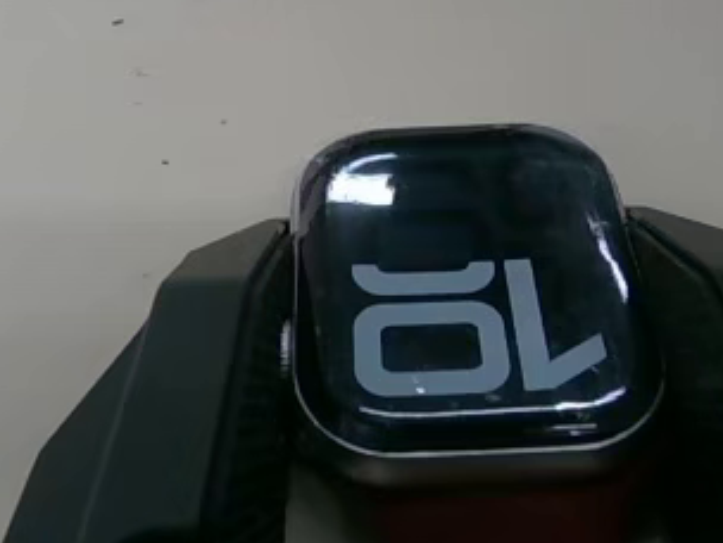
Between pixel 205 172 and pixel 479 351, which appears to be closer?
pixel 479 351

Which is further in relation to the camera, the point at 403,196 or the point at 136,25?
the point at 136,25

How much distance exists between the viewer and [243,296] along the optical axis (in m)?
0.081

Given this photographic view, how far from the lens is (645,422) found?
0.274ft

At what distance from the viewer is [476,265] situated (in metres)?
0.092

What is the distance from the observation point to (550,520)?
0.275ft

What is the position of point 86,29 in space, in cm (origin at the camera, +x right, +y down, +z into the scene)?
(-4.0, -3.5, 13.4)

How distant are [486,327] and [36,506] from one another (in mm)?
42

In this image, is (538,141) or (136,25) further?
(136,25)

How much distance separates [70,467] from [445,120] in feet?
0.239

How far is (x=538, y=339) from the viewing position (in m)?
0.087

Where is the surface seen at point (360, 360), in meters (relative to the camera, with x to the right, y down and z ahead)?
(0.000, 0.008, 0.088)

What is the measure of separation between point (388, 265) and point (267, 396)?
1.9cm

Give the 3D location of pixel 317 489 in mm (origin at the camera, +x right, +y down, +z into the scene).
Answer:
(-4, 21, 95)

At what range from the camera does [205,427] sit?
6.7 centimetres

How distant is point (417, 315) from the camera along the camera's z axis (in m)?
0.089

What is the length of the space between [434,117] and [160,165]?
0.037m

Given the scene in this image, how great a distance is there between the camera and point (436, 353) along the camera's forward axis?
0.286ft

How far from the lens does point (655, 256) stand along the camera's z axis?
0.090 m

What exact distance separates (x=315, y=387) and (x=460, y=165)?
29 mm
